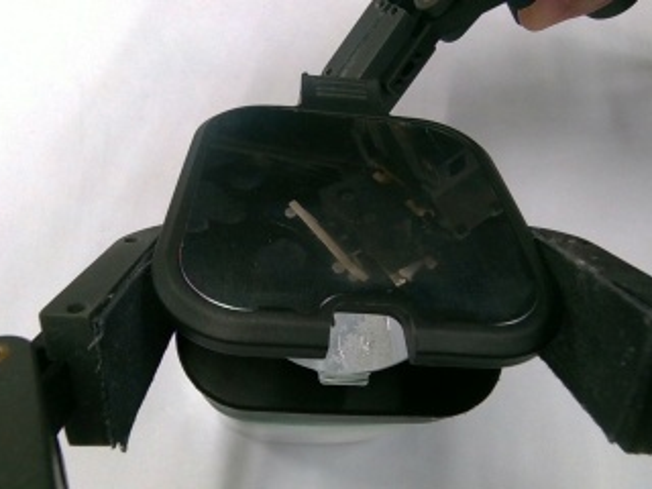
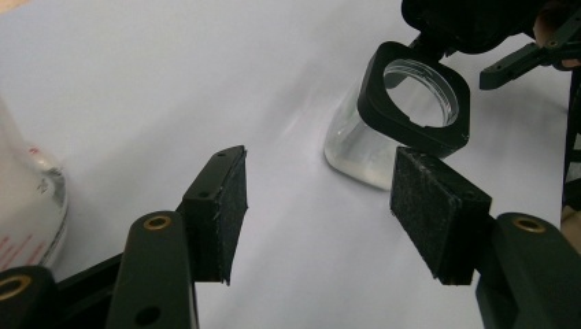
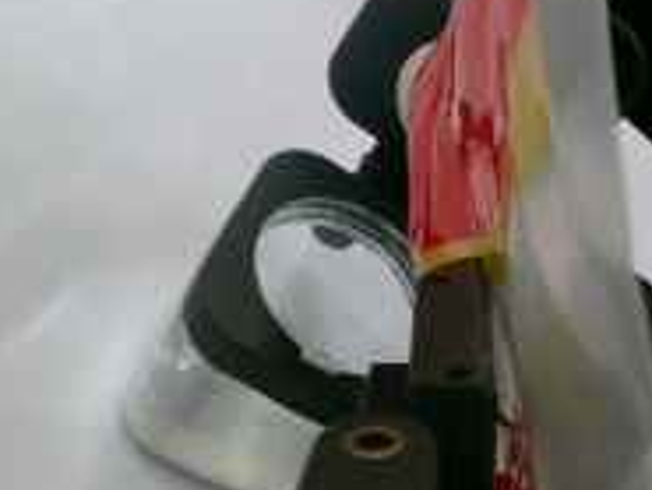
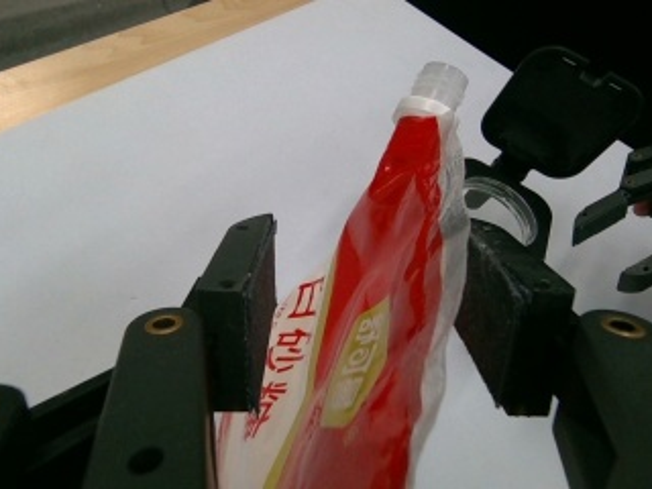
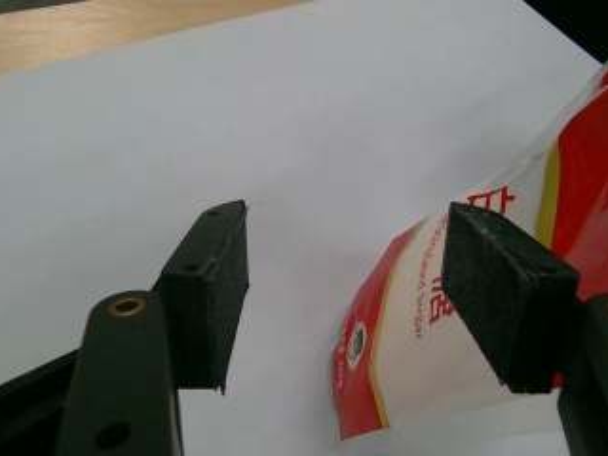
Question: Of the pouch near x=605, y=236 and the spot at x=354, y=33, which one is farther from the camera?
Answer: the spot at x=354, y=33

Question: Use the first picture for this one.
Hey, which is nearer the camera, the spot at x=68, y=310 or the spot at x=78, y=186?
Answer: the spot at x=68, y=310

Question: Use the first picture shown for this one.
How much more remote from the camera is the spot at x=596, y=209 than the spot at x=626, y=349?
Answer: 6.1 in

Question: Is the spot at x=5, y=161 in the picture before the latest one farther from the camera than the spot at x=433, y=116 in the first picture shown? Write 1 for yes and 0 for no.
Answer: 1

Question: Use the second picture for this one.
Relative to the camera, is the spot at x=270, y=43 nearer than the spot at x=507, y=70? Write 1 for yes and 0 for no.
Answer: 0

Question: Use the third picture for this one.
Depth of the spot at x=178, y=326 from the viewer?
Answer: 10.9 in

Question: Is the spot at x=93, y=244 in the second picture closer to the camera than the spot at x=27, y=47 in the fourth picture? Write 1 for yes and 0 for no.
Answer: 1

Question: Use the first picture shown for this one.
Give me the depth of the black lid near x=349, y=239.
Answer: 3.3 in

